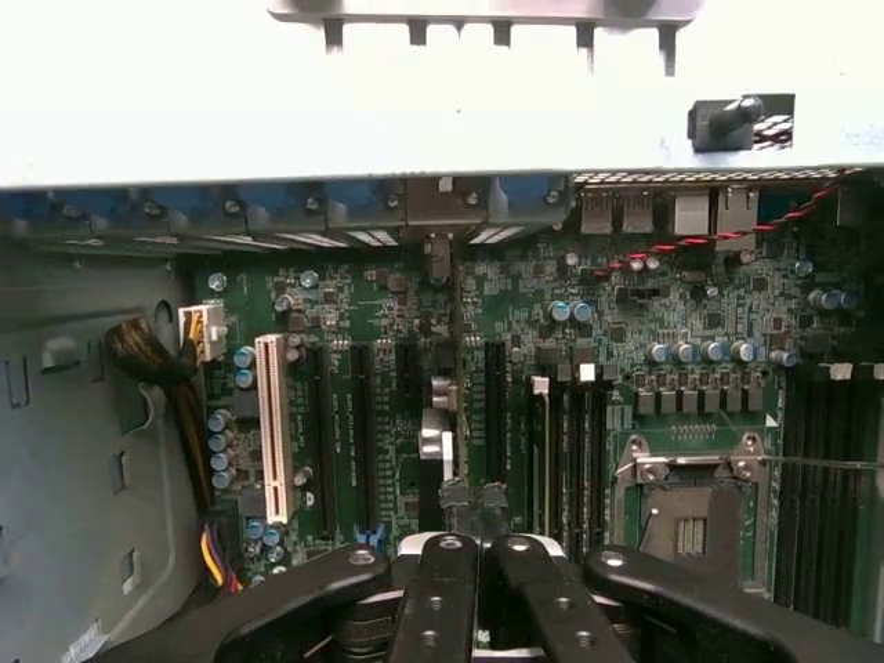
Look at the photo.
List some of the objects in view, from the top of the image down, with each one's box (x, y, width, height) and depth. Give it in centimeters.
1. red wire: [594, 182, 244, 94]; 23.7 cm
2. green circuit board: [193, 220, 666, 375]; 25.2 cm
3. blue capacitor: [569, 301, 24, 22]; 24.6 cm
4. blue capacitor: [548, 301, 22, 21]; 24.6 cm
5. black cable bundle: [105, 316, 109, 196]; 18.2 cm
6. white expansion slot: [254, 334, 42, 189]; 23.8 cm
7. black memory slot: [485, 341, 22, 142]; 24.6 cm
8. black memory slot: [349, 344, 31, 188]; 25.4 cm
9. black memory slot: [307, 347, 30, 189]; 24.4 cm
10. blue capacitor: [233, 347, 23, 22]; 24.5 cm
11. blue capacitor: [235, 369, 21, 21]; 24.5 cm
12. black memory slot: [774, 369, 34, 240]; 25.5 cm
13. black memory slot: [796, 370, 33, 245]; 26.3 cm
14. black memory slot: [565, 383, 25, 176]; 25.5 cm
15. black memory slot: [586, 385, 22, 165]; 25.3 cm
16. blue capacitor: [207, 409, 25, 23]; 24.8 cm
17. blue capacitor: [207, 430, 26, 23]; 24.9 cm
18. blue capacitor: [211, 468, 24, 22]; 25.0 cm
19. blue capacitor: [244, 519, 21, 22]; 25.4 cm
20. blue capacitor: [261, 528, 21, 19]; 25.5 cm

